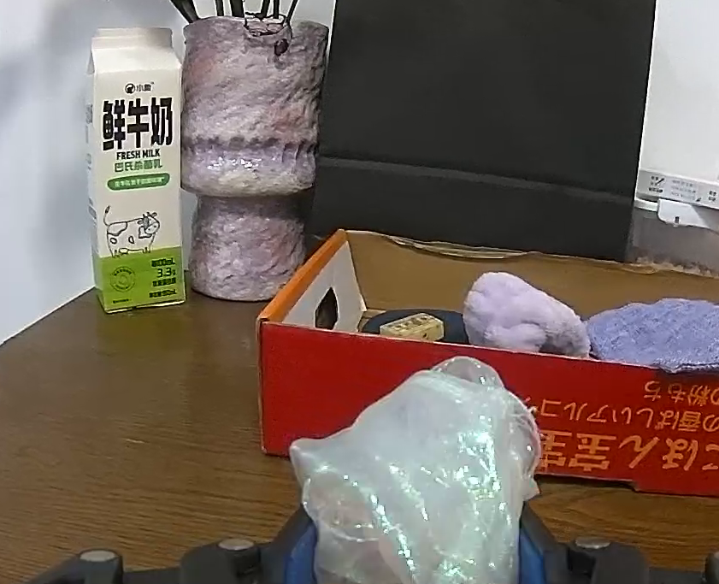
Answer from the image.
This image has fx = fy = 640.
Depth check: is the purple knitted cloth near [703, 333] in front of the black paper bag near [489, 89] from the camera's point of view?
Yes.
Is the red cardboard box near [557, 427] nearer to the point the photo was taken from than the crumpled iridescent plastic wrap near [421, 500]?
No.
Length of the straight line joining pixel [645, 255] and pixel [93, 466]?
44.2 cm.
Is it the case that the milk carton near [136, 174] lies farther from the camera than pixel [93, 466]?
Yes.
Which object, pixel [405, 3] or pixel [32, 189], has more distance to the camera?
Pixel [32, 189].
